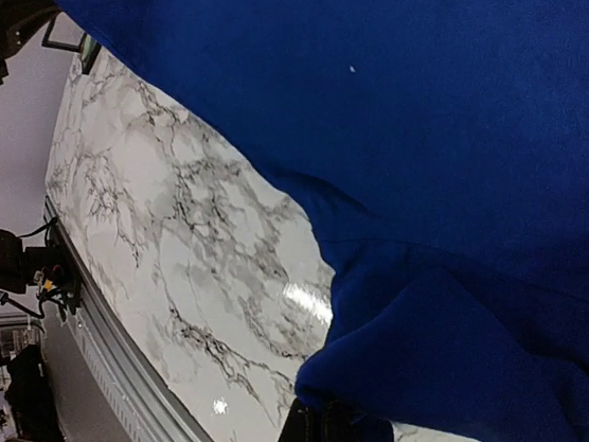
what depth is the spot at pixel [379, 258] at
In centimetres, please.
about 14.5 centimetres

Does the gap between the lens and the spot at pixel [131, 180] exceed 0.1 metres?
yes

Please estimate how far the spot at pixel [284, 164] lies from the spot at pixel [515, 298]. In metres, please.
about 0.122 metres

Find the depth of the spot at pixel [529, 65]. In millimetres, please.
about 102 millimetres

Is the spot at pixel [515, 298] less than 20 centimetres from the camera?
yes

